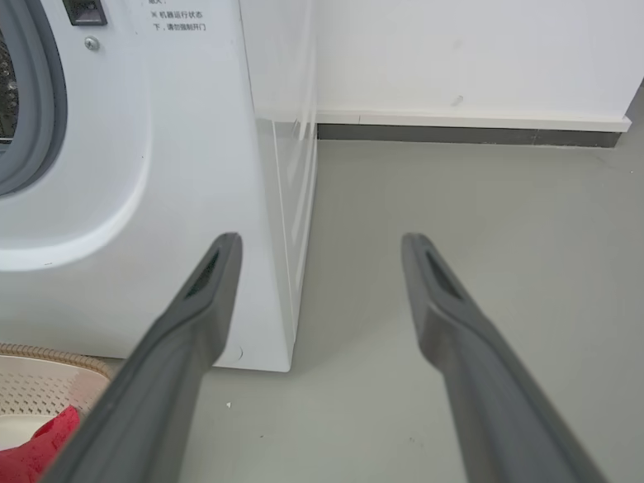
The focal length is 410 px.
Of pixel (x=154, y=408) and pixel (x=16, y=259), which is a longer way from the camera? I'd go with pixel (x=16, y=259).
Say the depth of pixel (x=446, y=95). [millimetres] It's roughly 855 mm from the lens.
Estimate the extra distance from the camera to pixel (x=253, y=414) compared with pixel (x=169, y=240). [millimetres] It's 185 mm farther away.
